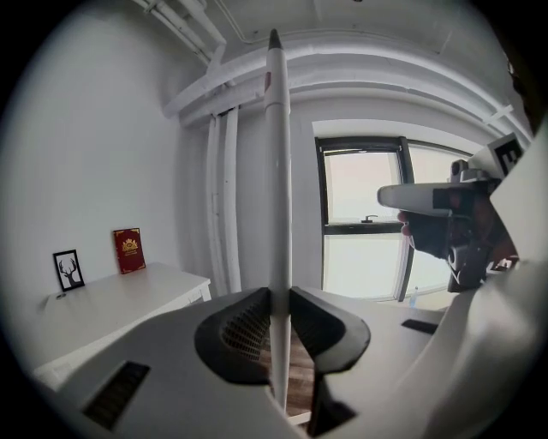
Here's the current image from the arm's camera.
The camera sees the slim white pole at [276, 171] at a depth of 8.7 cm.
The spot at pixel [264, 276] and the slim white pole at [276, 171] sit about 114.4 cm from each other.
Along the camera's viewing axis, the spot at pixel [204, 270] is 117.8 cm out.
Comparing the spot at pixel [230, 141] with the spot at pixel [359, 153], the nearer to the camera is the spot at pixel [230, 141].
